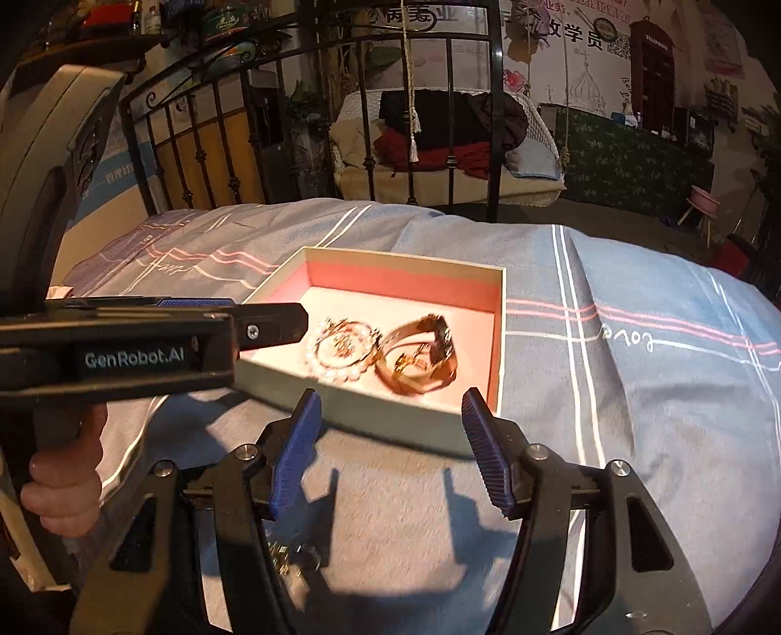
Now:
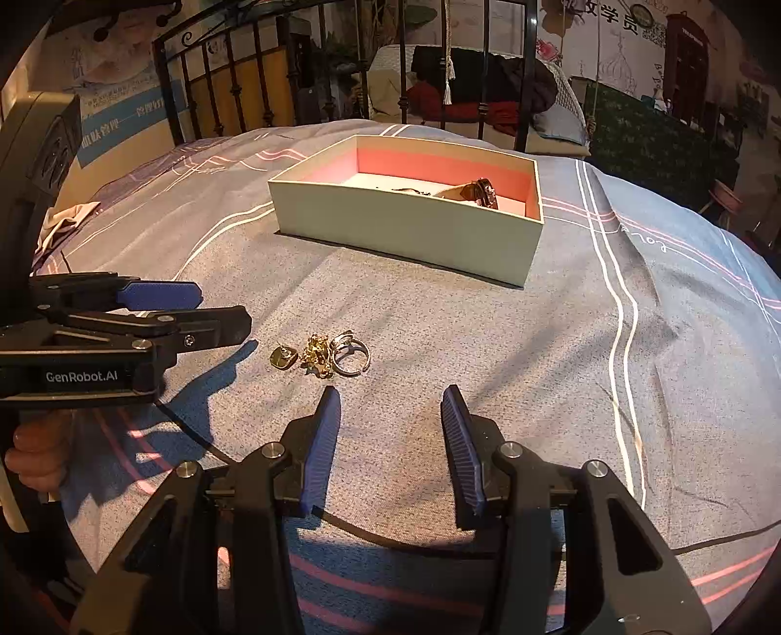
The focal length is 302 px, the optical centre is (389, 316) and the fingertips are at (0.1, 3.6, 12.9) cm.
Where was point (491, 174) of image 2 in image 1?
[454, 288]
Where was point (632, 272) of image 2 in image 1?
[609, 409]
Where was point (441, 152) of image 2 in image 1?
[399, 265]
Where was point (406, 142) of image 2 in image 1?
[359, 256]
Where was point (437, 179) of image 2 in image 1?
[395, 294]
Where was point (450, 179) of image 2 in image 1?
[410, 295]
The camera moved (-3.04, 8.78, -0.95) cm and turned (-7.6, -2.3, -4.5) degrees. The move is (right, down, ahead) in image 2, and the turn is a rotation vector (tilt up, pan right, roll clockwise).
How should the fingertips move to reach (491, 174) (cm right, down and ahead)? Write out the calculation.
Match in image 1: (454, 288)
Lens distortion: too large to triangulate
Estimated depth ≈ 26.9 cm
Right of the camera ≈ 10.4 cm
Down from the camera ≈ -14.3 cm
Offset = (right, down, depth) - fingertips = (10.4, -14.3, 26.9) - (0.1, 3.6, 12.9) = (10.3, -17.9, 14.0) cm
If I closed now, would that point be between the fingertips? no
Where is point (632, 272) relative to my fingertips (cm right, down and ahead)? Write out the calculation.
Match in image 1: (609, 409)
Lens distortion: too large to triangulate
Estimated depth ≈ 17.4 cm
Right of the camera ≈ 18.8 cm
Down from the camera ≈ -3.4 cm
Offset = (right, down, depth) - fingertips = (18.8, -3.4, 17.4) - (0.1, 3.6, 12.9) = (18.7, -7.0, 4.5) cm
If I closed now, would that point be between the fingertips? no
